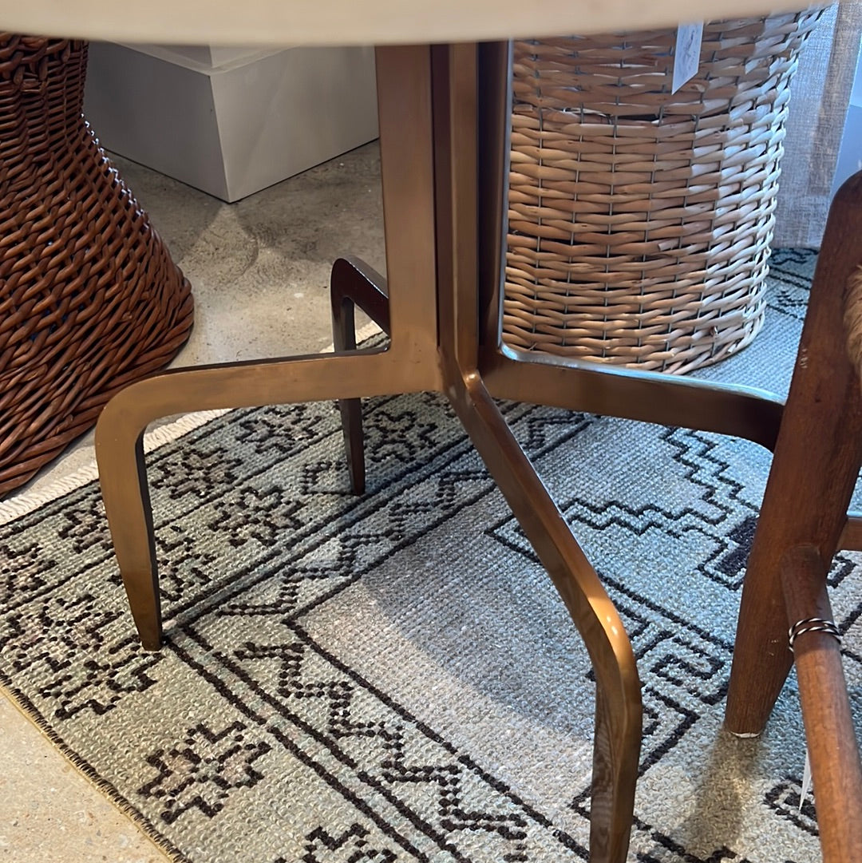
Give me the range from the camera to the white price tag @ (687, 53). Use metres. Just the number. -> 1.732
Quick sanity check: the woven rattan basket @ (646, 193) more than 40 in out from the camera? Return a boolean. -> true
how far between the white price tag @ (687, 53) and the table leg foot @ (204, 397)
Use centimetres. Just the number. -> 66.9
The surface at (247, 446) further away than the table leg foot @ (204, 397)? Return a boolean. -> true
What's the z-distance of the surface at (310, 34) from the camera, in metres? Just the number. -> 1.066
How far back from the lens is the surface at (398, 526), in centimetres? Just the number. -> 195.1
